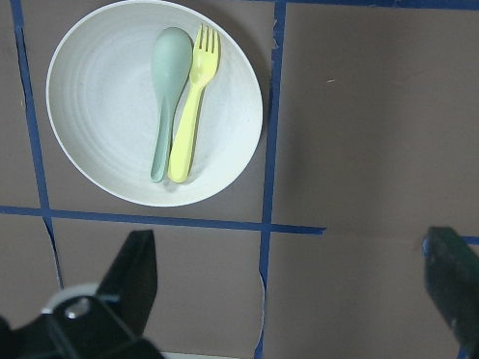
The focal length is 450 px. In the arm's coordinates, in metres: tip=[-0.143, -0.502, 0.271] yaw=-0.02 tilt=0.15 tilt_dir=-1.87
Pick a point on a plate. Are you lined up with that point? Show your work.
Plate: pixel (99, 95)
Spot straight below the gripper: (287, 69)
Gap right in the image ≈ -0.179 m
Gap up in the image ≈ -0.023 m
Image right, in the arm's axes = (cos(yaw), sin(yaw)) = (cos(-0.02), sin(-0.02)) = (1.000, -0.020)
Image up, in the arm's axes = (-sin(yaw), cos(yaw)) = (0.020, 1.000)
Move = gap right × image right + gap up × image up = -0.179 × (1.000, -0.020) + (-0.023) × (0.020, 1.000) = (-0.179, -0.019) m
Target = tip + move = (-0.143, -0.502) + (-0.179, -0.019) = (-0.322, -0.521) m
Distance to move = √((-0.179)² + (-0.019)²) = 0.180 m
Lined up (within 0.02 m)? 0.180 ≥ 0.02, so no
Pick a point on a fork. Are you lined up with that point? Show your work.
Fork: pixel (205, 63)
Spot straight below the gripper: (287, 69)
Gap right in the image ≈ -0.073 m
Gap up in the image ≈ 0.010 m
Image right, in the arm's axes = (cos(yaw), sin(yaw)) = (cos(-0.02), sin(-0.02)) = (1.000, -0.020)
Image up, in the arm's axes = (-sin(yaw), cos(yaw)) = (0.020, 1.000)
Move = gap right × image right + gap up × image up = -0.073 × (1.000, -0.020) + 0.010 × (0.020, 1.000) = (-0.073, 0.011) m
Target = tip + move = (-0.143, -0.502) + (-0.073, 0.011) = (-0.216, -0.491) m
Distance to move = √((-0.073)² + 0.011²) = 0.074 m
Lined up (within 0.02 m)? 0.074 ≥ 0.02, so no
